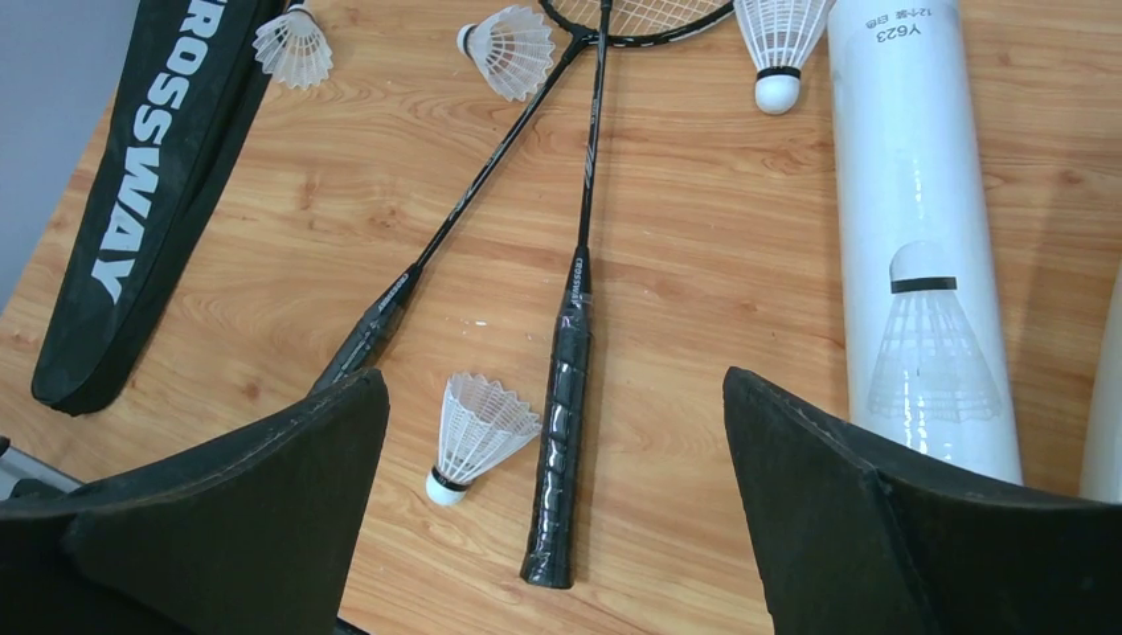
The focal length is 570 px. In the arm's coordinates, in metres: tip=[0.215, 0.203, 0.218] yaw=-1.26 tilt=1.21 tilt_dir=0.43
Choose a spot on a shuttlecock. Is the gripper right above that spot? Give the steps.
Shuttlecock: at (504, 42)
Spot straight below the gripper: (654, 448)
Gap right in the image ~ -0.084 m
Gap up in the image ~ 0.282 m
Image right, in the arm's axes = (cos(yaw), sin(yaw)) = (cos(-1.26), sin(-1.26)) = (0.306, -0.952)
Image up, in the arm's axes = (-sin(yaw), cos(yaw)) = (0.952, 0.306)
Move = gap right * image right + gap up * image up = -0.084 * (0.306, -0.952) + 0.282 * (0.952, 0.306) = (0.243, 0.166) m
New position = tip + move = (0.215, 0.203) + (0.243, 0.166) = (0.458, 0.369) m
Length of the move = sqrt(0.243**2 + 0.166**2) = 0.294 m
Lined up (within 0.02 m)? 0.294 >= 0.02, so no
